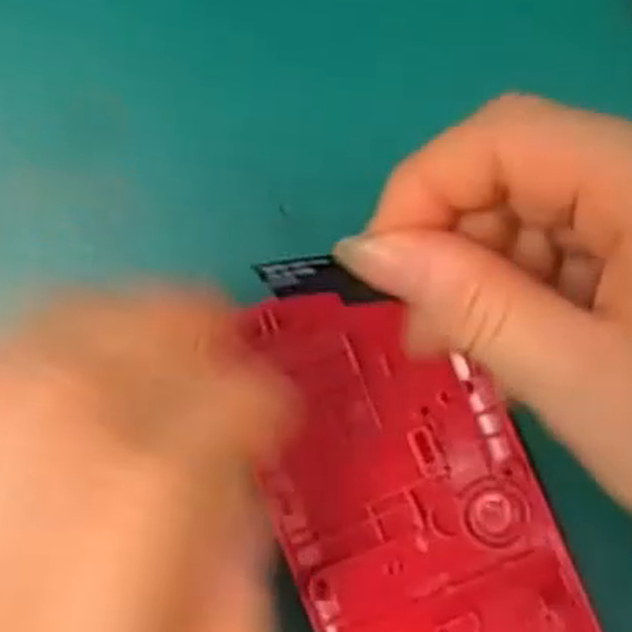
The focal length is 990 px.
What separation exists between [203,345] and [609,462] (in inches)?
2.97

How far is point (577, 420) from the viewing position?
0.585 feet

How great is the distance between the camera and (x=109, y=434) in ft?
0.485

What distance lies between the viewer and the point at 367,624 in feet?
0.785

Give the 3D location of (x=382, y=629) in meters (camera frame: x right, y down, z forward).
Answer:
(0.016, 0.074, 0.240)

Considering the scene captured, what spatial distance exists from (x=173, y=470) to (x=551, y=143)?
0.086m

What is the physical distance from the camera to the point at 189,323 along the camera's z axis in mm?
165

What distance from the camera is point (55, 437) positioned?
148 mm

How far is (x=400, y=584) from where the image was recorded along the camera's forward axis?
0.788 feet

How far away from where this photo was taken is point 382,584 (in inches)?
9.45

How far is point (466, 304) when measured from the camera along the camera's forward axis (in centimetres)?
18.7

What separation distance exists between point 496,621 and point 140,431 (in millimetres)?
129

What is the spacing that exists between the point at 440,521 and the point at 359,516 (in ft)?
0.065

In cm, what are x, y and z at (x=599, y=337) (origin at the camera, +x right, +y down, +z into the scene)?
(5.0, 0.4, 17.5)

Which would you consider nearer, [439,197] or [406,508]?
[439,197]

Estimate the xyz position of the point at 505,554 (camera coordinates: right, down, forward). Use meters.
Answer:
(0.045, 0.057, 0.239)

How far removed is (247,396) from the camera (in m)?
0.165

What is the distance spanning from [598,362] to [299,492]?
9.1cm
